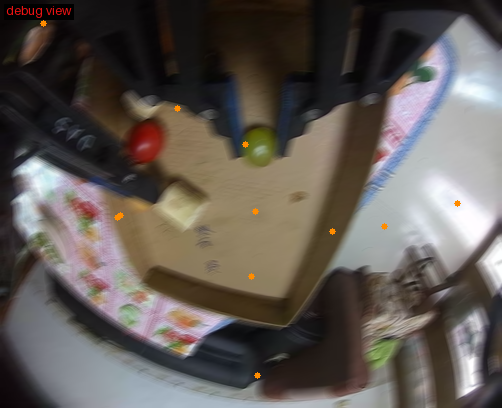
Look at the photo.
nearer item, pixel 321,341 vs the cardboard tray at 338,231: The cardboard tray at 338,231.
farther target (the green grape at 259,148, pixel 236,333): Pixel 236,333.
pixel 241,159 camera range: 14 centimeters.
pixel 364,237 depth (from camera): 115 centimeters.
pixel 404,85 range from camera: 9 centimeters.
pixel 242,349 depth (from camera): 111 centimeters.
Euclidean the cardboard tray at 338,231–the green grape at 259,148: 8 centimeters.
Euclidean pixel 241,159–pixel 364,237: 126 centimeters.
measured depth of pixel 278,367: 107 centimeters.
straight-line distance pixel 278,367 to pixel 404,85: 167 centimeters.
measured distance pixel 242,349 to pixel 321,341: 58 centimeters.
